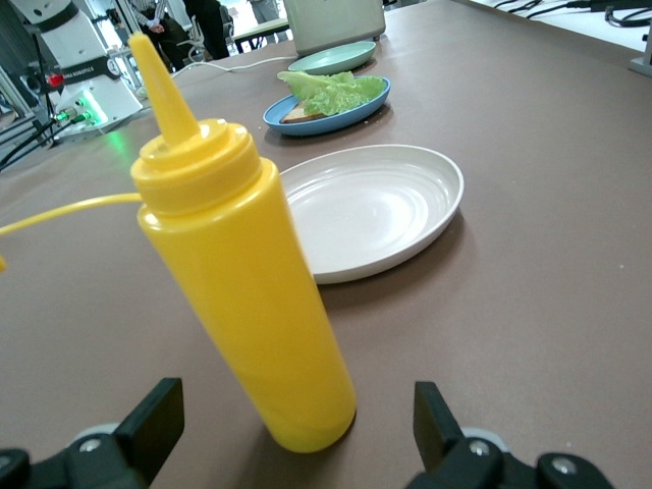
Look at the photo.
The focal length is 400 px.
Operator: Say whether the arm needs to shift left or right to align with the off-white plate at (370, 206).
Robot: It's right for the off-white plate at (370, 206).
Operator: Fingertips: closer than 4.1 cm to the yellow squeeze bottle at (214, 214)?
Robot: no
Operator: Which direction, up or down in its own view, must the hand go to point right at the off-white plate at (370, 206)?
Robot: Up, in its own frame.
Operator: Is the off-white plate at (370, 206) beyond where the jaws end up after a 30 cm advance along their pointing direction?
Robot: no
